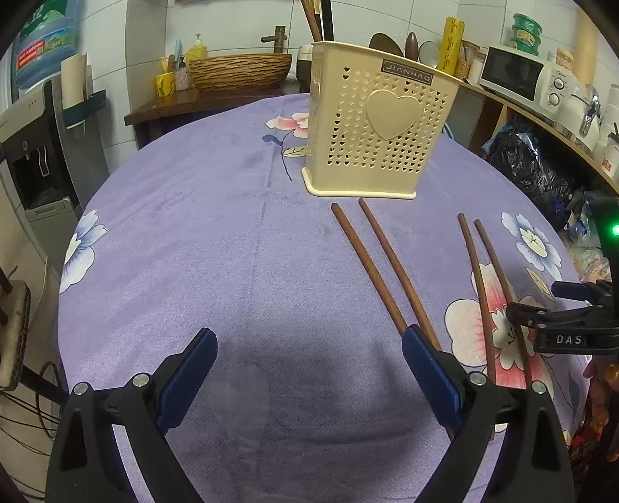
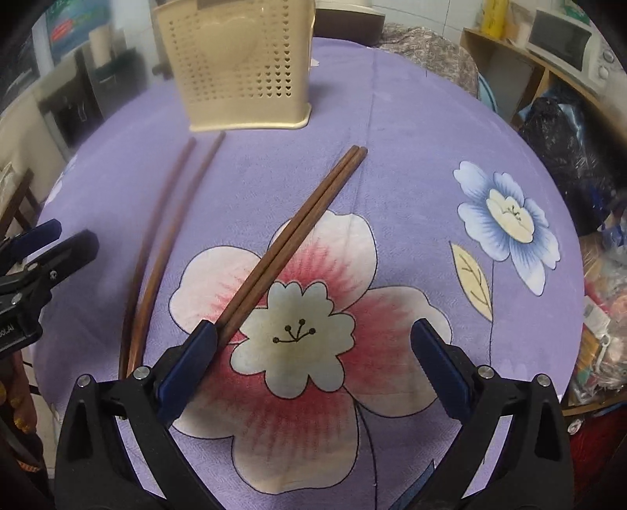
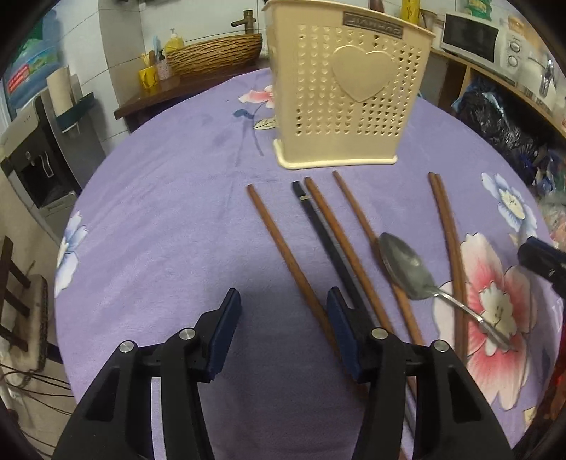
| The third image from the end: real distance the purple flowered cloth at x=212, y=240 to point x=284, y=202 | 8.0cm |
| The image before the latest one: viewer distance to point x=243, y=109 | 19.9cm |
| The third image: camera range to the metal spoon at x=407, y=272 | 12.3cm |
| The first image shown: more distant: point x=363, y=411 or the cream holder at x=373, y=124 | the cream holder at x=373, y=124 |
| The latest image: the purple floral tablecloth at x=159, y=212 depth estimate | 16.9cm |
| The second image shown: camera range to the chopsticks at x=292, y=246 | 14.6cm |
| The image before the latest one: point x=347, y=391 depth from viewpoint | 10.5cm |
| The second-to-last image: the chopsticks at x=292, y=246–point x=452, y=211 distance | 12.7cm |
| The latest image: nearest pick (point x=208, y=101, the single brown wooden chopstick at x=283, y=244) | the single brown wooden chopstick at x=283, y=244 |
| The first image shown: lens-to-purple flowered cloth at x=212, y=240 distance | 19.1cm |
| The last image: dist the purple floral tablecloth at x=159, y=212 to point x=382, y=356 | 19.0cm |
